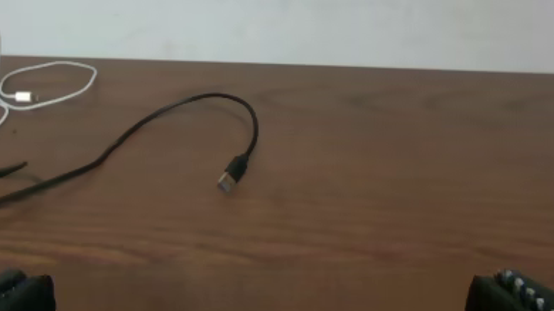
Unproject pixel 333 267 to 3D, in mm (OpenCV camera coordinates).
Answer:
(39, 78, 327)

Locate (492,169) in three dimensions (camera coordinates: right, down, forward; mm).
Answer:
(207, 13, 449)

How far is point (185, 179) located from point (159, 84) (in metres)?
0.19

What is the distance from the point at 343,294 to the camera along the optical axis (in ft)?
1.01

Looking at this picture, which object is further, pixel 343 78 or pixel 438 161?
pixel 343 78

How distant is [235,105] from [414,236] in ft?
0.80

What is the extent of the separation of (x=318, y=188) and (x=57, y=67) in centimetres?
36.8

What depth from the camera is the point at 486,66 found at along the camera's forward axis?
0.65 metres

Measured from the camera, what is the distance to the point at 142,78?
0.55 m

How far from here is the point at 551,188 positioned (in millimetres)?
430

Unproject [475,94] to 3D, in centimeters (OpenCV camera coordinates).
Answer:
(25.1, -7.8, 58.8)

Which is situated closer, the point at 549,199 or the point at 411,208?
the point at 411,208

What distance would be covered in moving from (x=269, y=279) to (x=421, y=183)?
0.18m

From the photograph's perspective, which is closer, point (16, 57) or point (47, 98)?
point (47, 98)

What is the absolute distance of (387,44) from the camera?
61.4 cm

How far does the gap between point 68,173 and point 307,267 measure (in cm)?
21.3

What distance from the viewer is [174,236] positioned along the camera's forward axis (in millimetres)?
338

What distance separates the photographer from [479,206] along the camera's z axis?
39.9cm

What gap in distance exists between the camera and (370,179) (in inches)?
16.48

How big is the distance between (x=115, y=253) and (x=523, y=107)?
19.64 inches

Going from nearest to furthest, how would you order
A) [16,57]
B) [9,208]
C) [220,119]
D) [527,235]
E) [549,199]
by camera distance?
[9,208], [527,235], [549,199], [220,119], [16,57]

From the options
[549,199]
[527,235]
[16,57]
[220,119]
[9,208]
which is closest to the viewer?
[9,208]

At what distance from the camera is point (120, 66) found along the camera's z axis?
1.878 feet
